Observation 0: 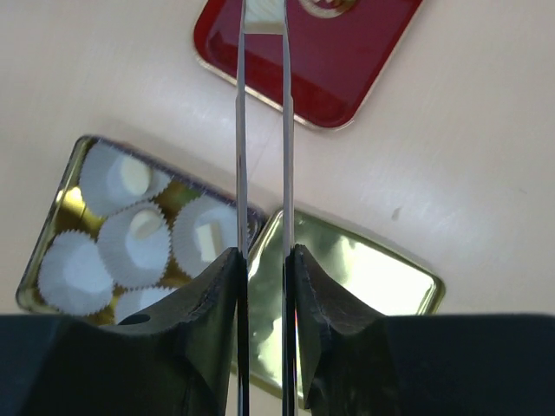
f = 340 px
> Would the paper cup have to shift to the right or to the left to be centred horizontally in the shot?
right
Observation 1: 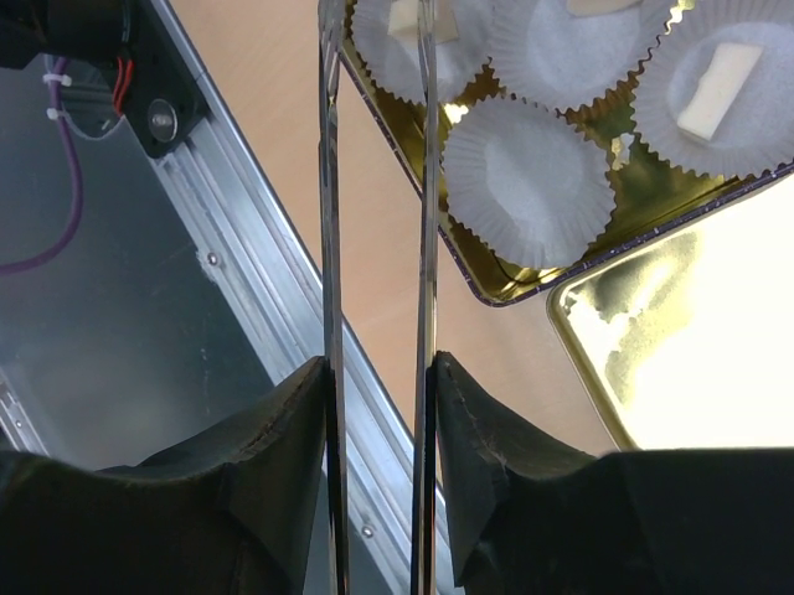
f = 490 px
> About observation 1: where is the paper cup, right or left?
right
